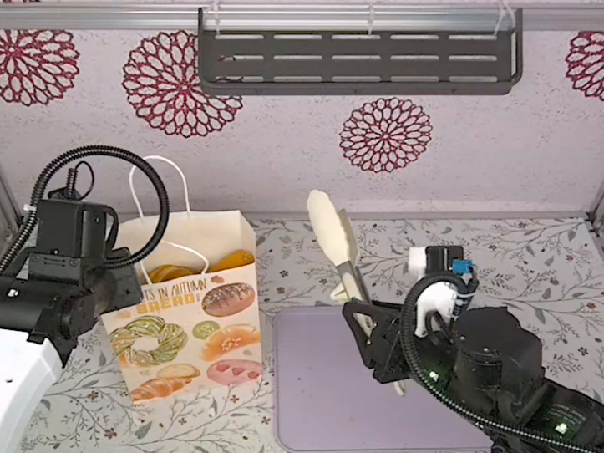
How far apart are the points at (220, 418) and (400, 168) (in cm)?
59.5
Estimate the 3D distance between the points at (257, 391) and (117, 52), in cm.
59.5
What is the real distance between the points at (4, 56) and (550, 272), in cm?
102.3
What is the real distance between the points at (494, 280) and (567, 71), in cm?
37.7
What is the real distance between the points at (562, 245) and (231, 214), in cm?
69.4
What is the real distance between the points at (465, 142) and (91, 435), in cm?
83.2
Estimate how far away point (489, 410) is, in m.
0.552
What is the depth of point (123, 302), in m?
0.709
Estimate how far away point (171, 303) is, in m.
0.825
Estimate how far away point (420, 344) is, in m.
0.613
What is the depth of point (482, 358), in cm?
51.4
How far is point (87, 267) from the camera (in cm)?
59.3
